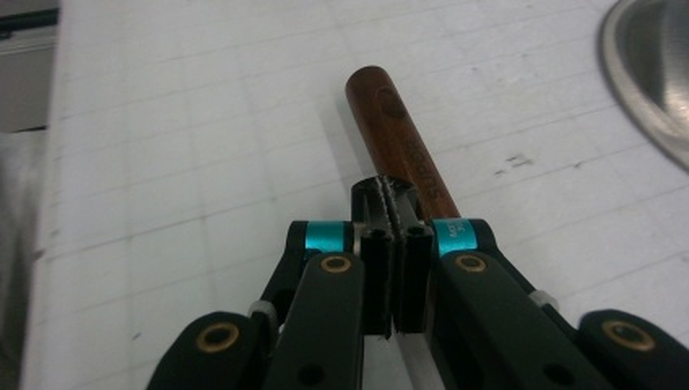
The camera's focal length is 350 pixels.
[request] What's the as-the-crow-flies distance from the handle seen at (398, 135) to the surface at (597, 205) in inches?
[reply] 2.8 inches.
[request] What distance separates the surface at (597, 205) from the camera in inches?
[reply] 4.6 inches.
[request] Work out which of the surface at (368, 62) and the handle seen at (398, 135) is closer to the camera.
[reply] The handle seen at (398, 135).
